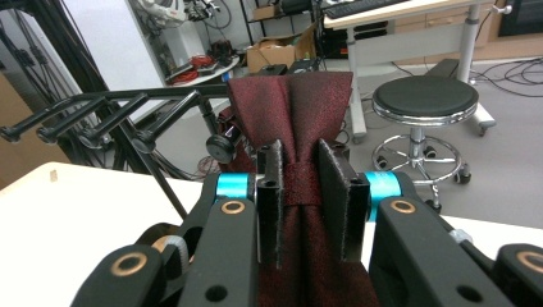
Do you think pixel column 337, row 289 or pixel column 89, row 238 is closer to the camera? Pixel column 337, row 289
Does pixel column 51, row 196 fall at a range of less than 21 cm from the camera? No
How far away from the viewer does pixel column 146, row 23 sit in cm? 255.5 cm
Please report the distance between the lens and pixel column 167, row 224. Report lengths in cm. 31.1 cm
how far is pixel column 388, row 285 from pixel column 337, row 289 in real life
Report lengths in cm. 2.5 cm
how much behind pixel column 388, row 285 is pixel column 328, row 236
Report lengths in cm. 2.5 cm
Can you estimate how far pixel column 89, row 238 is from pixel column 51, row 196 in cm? 18.7 cm
